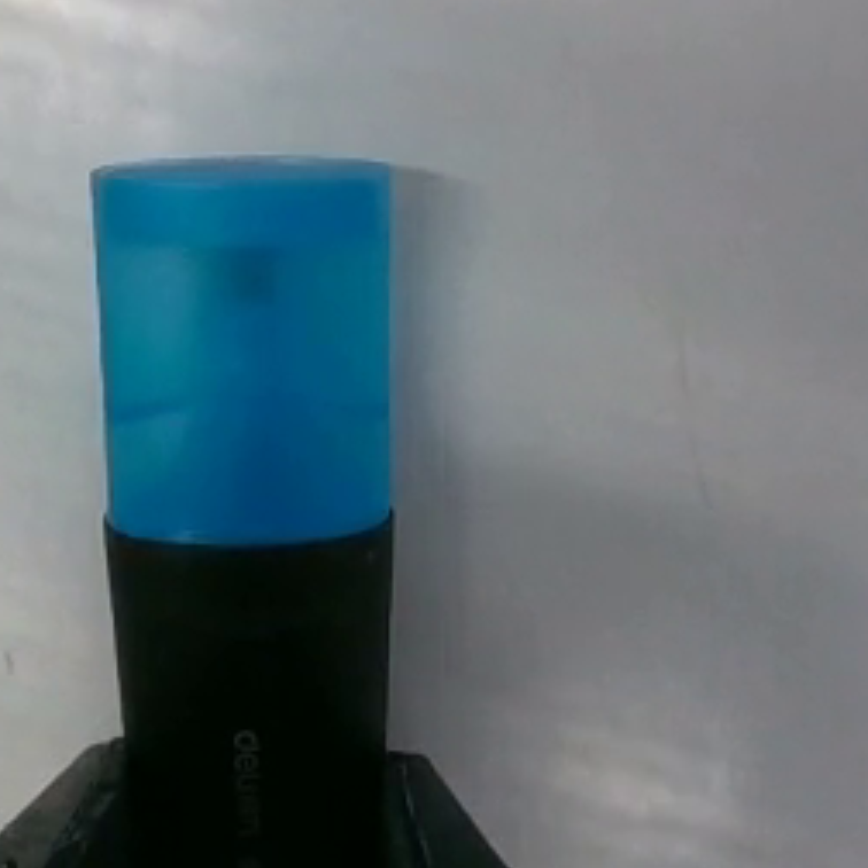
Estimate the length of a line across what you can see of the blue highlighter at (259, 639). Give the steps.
True size ≈ 2.6 cm
Edge pixels: (119, 641), (388, 639)
Apparent size = √((388 - 119)² + (641 - 639)²) = 269 px
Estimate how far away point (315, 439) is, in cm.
11.8
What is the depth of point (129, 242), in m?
0.114
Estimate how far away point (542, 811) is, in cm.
15.5
